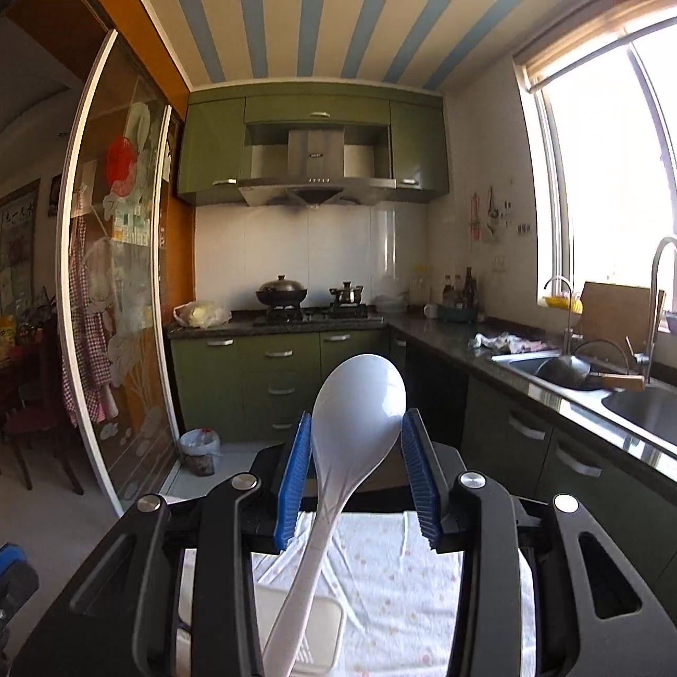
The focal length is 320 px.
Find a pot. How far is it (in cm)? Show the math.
Pixel: (281, 292)
Edge pixels: (263, 284), (300, 302)
Apparent size = √((300 − 263)² + (302 − 284)²) = 41 px
True size ≈ 25.2 cm
Depth = focal length × true size / apparent size = 320 × 25.2 / 41 = 196.7 cm
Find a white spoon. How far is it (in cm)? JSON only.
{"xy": [362, 400], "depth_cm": 13.1}
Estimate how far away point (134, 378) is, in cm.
124.8
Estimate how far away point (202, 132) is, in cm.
154.8
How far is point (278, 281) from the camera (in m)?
1.871
